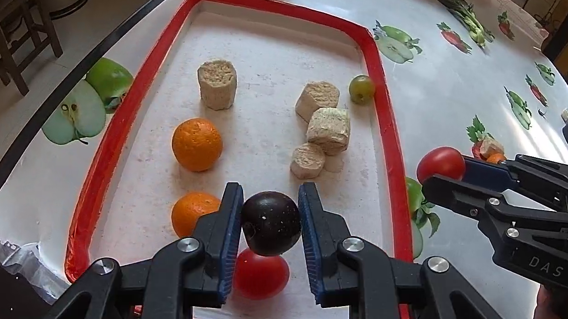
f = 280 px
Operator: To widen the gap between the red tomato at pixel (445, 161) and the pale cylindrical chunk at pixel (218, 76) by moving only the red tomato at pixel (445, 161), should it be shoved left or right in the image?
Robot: right
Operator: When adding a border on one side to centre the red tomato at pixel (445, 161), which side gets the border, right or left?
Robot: right
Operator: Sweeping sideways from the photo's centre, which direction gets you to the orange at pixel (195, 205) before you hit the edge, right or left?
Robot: left
